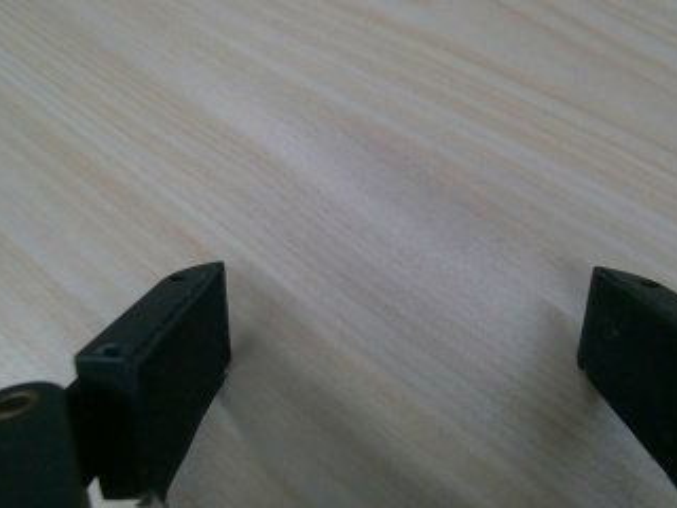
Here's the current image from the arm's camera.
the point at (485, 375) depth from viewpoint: 0.110 m
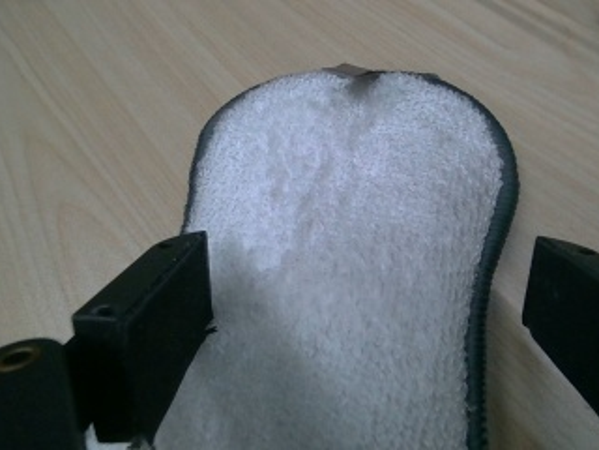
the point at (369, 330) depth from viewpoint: 0.105 m
